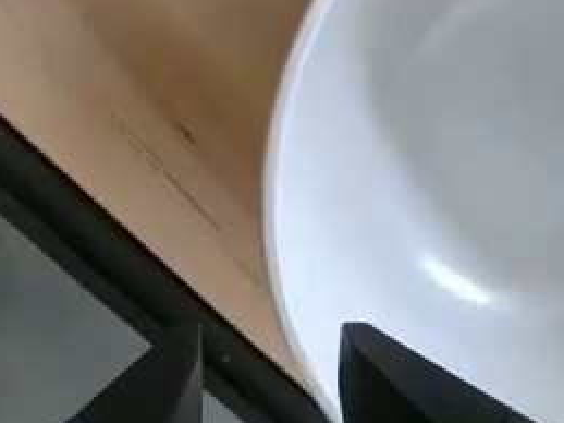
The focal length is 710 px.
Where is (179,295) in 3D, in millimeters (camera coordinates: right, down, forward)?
(-30, 24, 203)

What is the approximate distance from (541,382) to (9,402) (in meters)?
1.114

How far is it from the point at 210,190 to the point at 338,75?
4.7 centimetres

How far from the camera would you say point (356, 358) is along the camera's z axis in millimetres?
96

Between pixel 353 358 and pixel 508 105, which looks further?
pixel 508 105

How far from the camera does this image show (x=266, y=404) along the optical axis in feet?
0.704

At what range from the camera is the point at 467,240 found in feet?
0.675

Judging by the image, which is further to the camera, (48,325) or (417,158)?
(48,325)

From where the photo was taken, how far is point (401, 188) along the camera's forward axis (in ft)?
0.649

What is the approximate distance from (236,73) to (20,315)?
3.342 feet

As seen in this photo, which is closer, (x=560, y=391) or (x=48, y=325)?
(x=560, y=391)

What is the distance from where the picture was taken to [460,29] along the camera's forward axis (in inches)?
7.42

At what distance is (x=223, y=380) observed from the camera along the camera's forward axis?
21.2cm

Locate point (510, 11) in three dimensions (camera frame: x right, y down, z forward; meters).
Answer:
(0.058, -0.051, 0.189)

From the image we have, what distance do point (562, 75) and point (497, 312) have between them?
67 mm

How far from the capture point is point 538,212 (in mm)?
206

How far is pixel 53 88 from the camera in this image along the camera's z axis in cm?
18.3

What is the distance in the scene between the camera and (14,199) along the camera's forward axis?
7.48 inches

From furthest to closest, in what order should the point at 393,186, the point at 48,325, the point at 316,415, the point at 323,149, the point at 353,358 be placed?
the point at 48,325, the point at 316,415, the point at 393,186, the point at 323,149, the point at 353,358

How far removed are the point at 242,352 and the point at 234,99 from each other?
7.5 centimetres

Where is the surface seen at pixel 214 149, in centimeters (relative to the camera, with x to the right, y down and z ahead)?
(-1.9, -1.7, 19.2)

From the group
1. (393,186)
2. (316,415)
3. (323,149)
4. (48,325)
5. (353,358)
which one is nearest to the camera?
(353,358)
